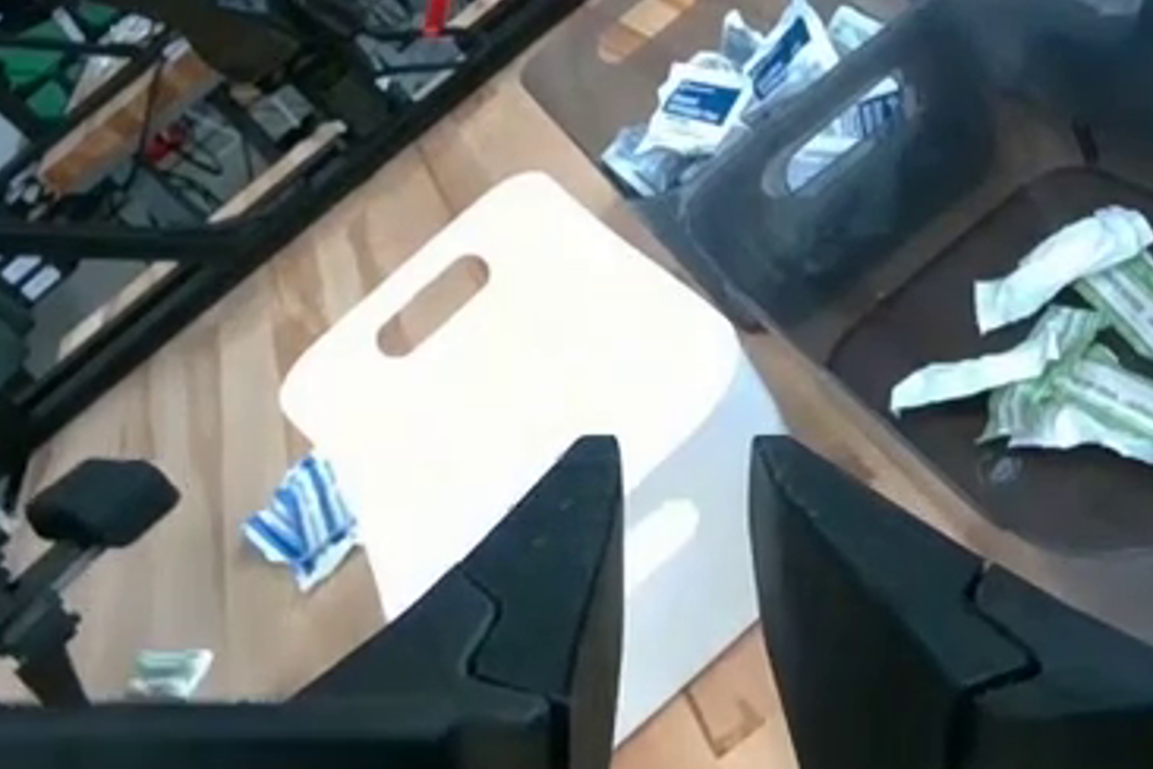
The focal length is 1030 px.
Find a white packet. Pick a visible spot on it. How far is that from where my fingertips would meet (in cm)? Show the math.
Where the fingertips would meet: pixel (707, 491), depth ≈ 10.9 cm
White packet: pixel (1101, 241), depth ≈ 31.0 cm
Ahead = object depth − fingertip depth = 31.0 − 10.9 = 20.1 cm
Right of the fingertips ≈ 13.9 cm
Down from the fingertips ≈ -4.1 cm
Distance = √(ahead² + right² + down²) = √(20.1² + 13.9² + (-4.1)²) = 24.8 cm
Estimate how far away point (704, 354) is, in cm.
27.6
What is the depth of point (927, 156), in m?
0.355
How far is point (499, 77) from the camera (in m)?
0.752
